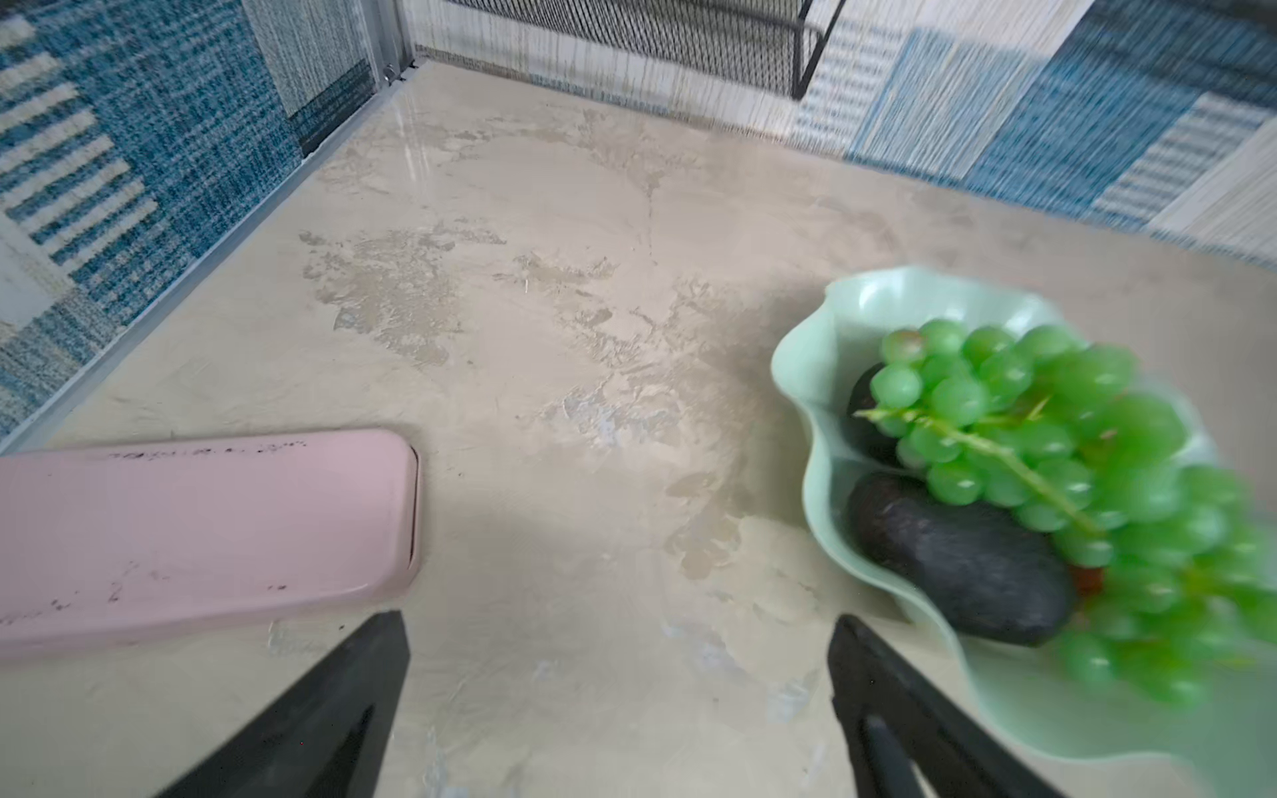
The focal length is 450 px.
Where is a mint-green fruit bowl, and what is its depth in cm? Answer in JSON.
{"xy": [1071, 721], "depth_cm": 15.5}
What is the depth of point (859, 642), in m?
0.09
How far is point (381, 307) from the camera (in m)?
0.28
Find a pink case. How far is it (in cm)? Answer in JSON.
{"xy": [153, 538], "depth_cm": 16.7}
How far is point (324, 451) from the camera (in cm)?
19.4
